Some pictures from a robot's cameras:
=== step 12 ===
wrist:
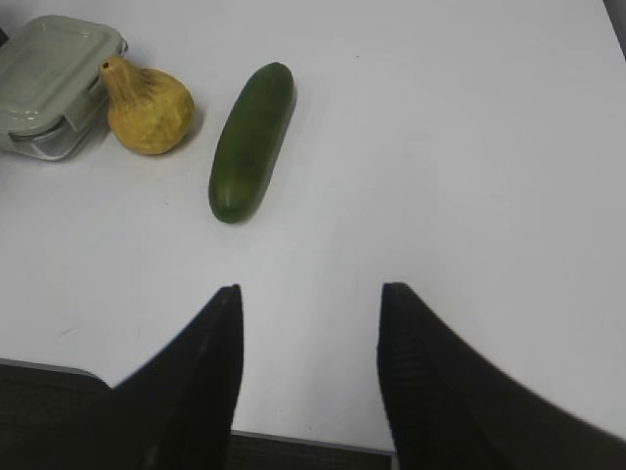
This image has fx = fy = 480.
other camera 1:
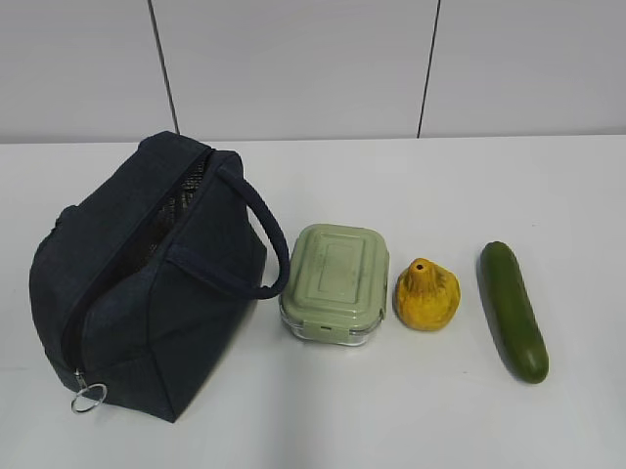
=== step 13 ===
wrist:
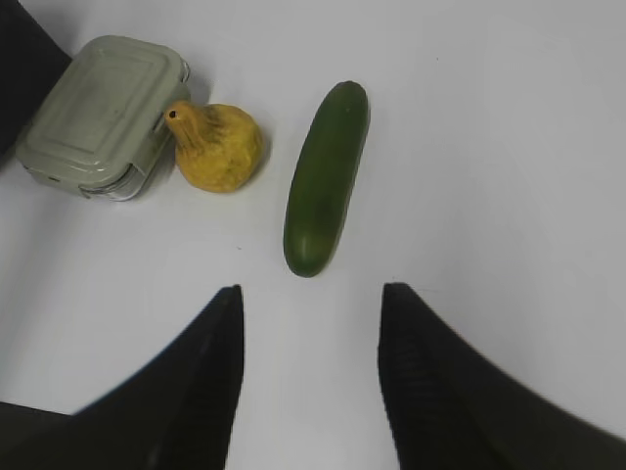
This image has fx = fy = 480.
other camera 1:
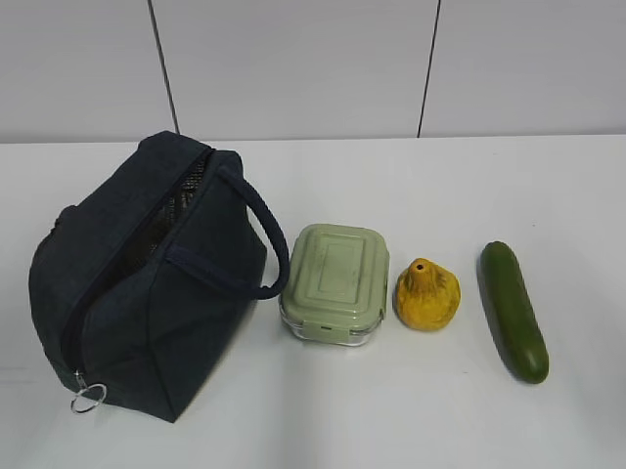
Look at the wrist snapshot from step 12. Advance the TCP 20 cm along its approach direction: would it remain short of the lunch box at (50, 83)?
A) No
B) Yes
B
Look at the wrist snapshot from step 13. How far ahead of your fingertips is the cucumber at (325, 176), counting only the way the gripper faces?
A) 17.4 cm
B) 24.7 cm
B
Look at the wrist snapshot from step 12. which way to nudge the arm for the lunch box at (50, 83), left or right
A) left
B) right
A
